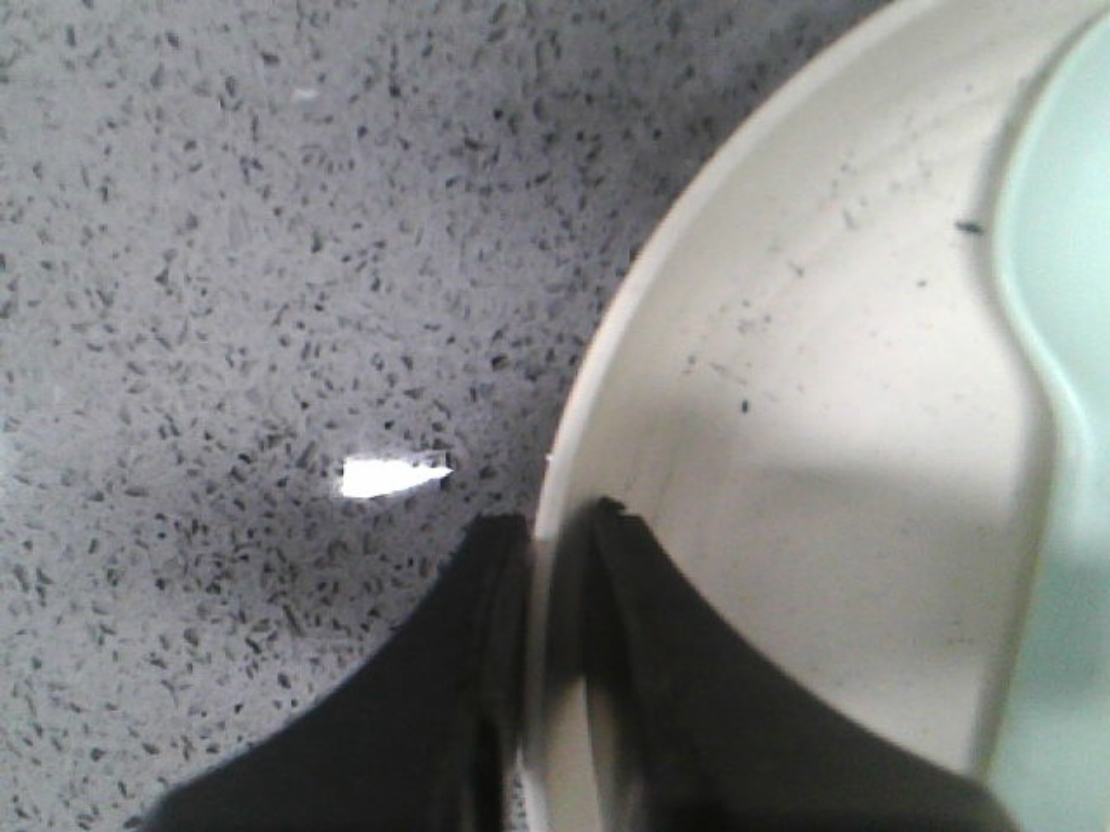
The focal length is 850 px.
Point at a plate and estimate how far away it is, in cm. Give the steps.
Location: (807, 394)
Endpoints: (574, 387), (1052, 442)
Apparent size = √((1052 − 574)² + (442 − 387)²) = 481 px
Physical size ≈ 7.4 cm
Depth = focal length × physical size ÷ apparent size = 850 × 7.4 ÷ 481 = 13.1 cm
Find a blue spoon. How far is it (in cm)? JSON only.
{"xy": [1050, 767], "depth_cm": 13.5}
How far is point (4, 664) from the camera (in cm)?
14.9
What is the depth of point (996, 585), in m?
0.134
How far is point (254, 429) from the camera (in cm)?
14.2
